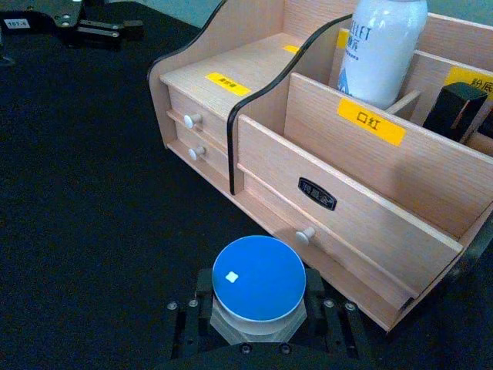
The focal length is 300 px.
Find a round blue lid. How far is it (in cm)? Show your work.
Pixel: (259, 277)
Edges: (212, 278), (305, 278)
Apparent span = 305 - 212 = 93 px
Real span: about 4.7 cm
Distance = focal length * real span / apparent span = 300 * 4.7 / 93 = 15.2 cm
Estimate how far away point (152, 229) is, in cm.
26.4
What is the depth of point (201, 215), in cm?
27.4
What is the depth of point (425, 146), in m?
0.19
